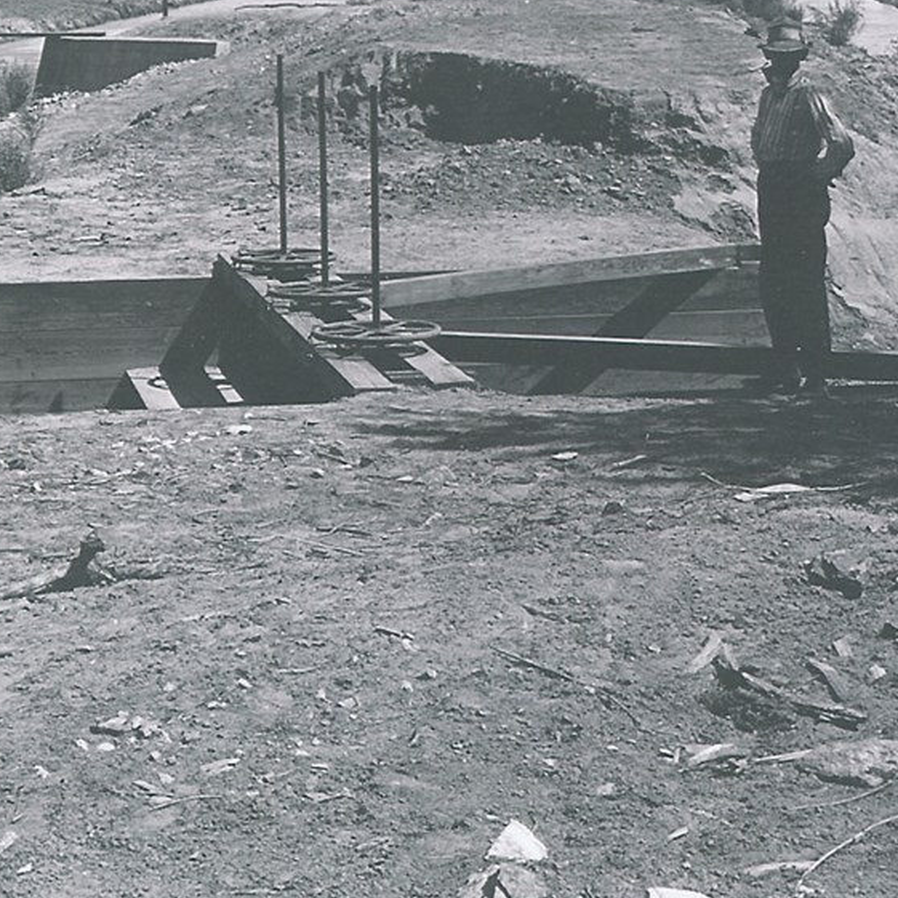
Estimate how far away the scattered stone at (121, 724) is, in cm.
438.3
